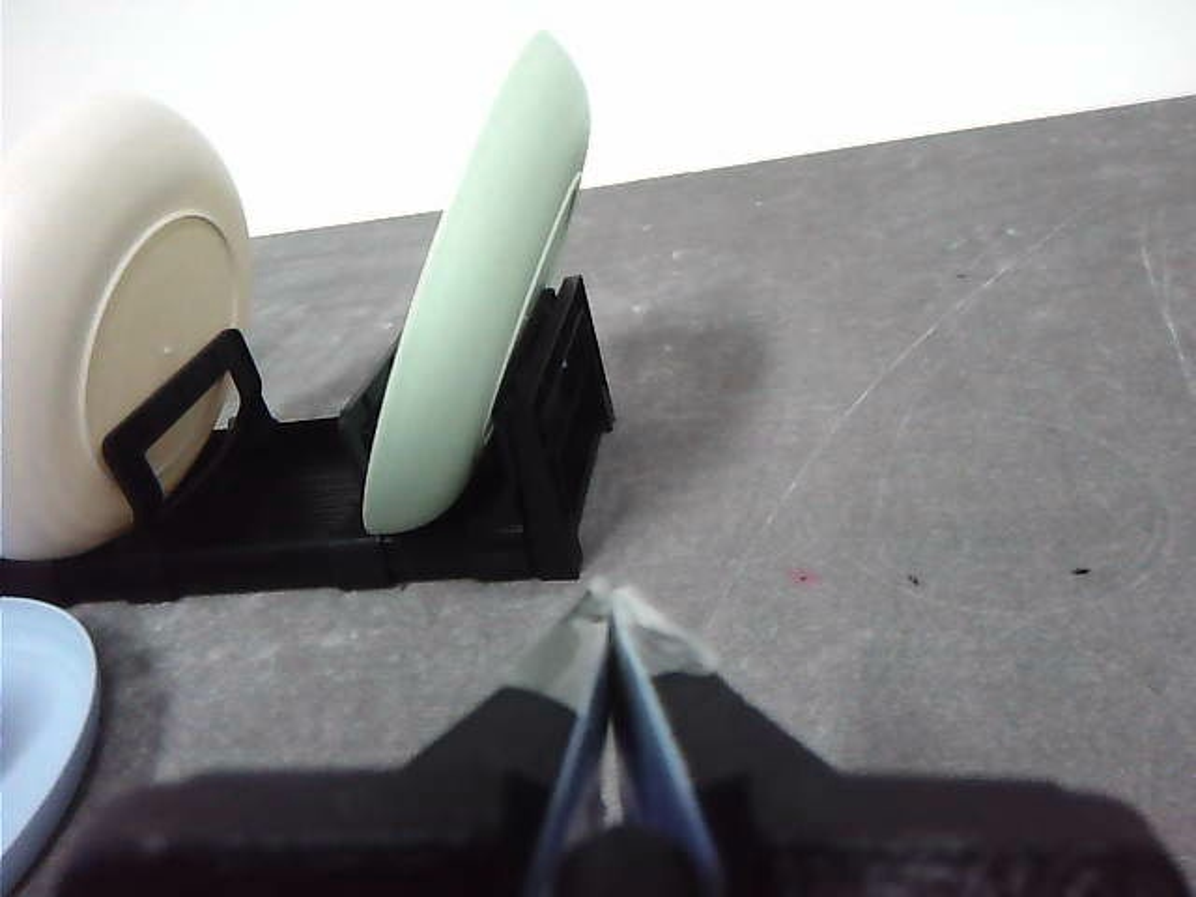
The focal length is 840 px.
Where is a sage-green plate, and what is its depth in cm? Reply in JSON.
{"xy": [499, 234], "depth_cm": 24.5}
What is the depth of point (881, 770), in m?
0.235
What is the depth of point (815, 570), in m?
0.304
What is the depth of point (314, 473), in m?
0.424
